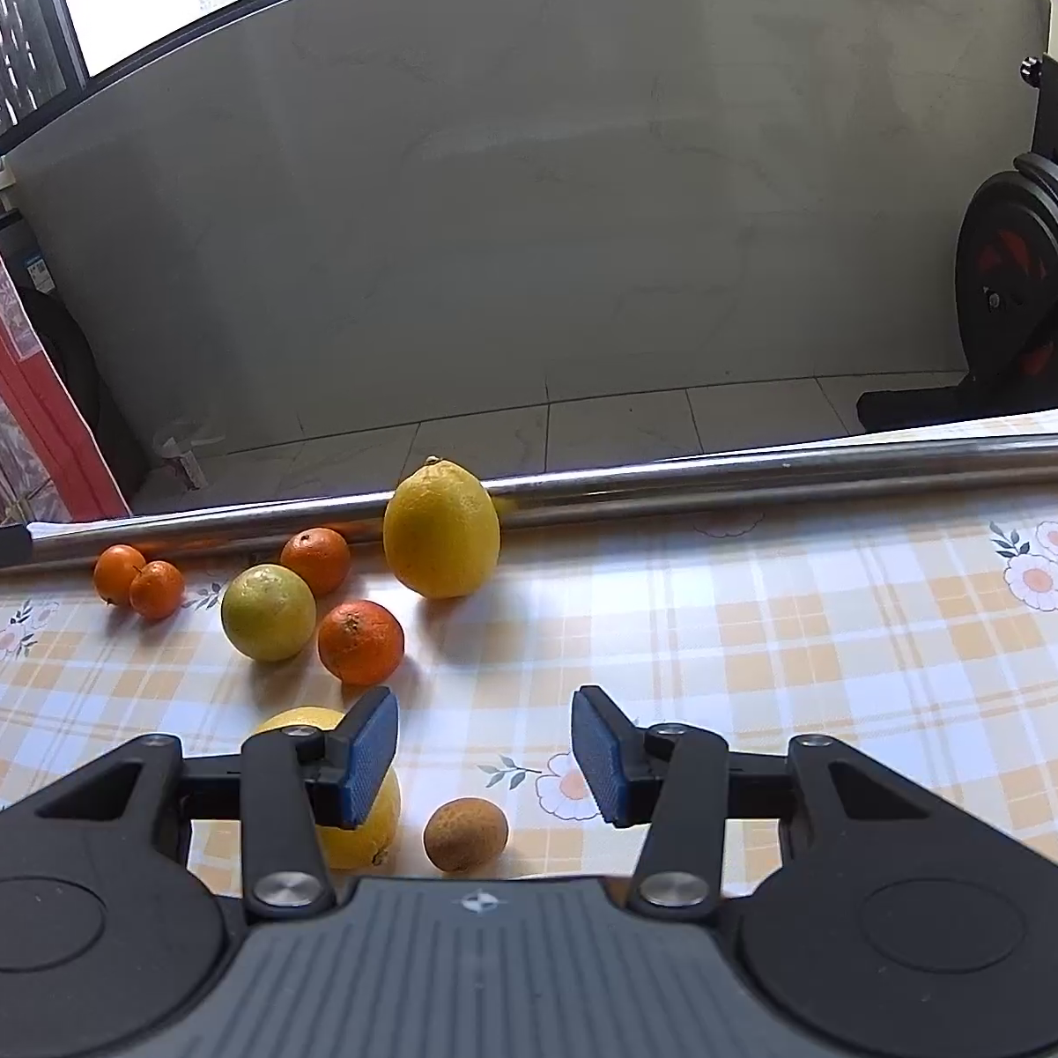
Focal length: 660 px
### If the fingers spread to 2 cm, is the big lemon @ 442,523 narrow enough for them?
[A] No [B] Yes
A

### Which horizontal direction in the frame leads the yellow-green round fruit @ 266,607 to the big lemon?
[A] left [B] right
B

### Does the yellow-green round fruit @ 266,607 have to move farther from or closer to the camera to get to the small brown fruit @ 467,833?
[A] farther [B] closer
B

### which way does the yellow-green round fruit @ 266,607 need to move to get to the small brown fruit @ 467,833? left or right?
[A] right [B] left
A

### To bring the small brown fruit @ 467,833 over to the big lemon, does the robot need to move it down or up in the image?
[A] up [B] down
A

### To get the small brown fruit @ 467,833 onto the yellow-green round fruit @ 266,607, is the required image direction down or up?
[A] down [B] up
B

